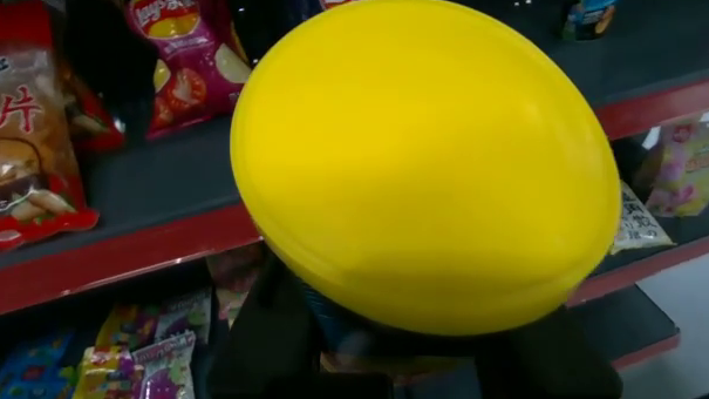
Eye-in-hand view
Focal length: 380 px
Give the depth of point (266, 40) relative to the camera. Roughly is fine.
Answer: 0.58 m
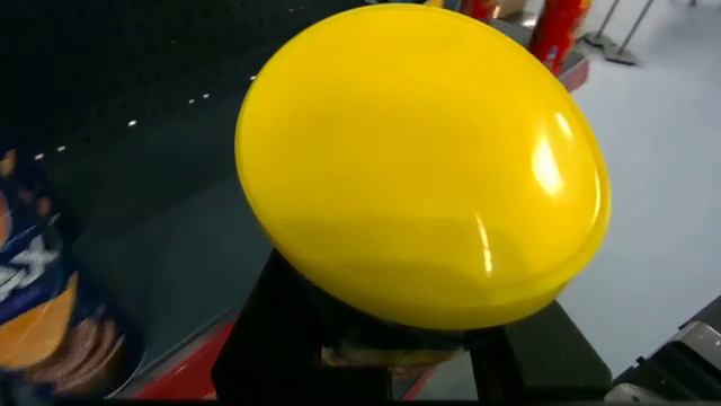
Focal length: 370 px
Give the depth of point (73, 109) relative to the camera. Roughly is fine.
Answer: 0.40 m
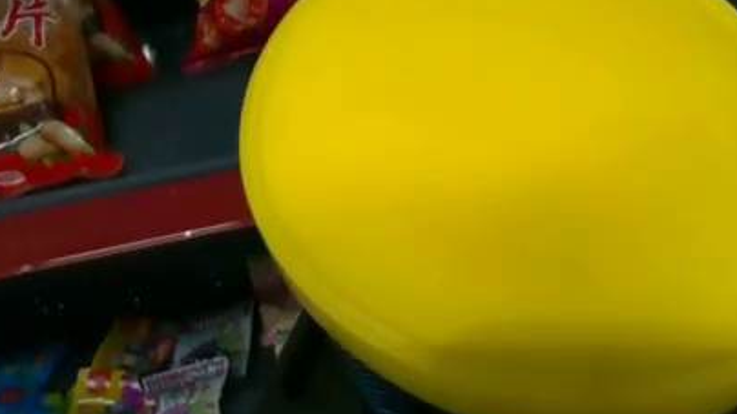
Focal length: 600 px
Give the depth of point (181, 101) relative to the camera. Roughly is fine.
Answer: 0.53 m
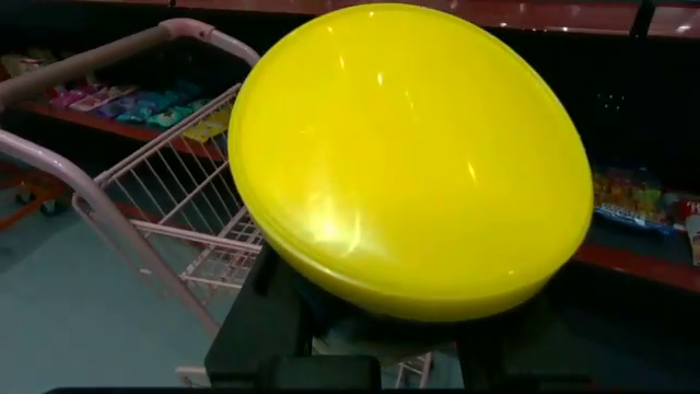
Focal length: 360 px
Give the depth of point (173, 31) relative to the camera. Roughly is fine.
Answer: 0.67 m
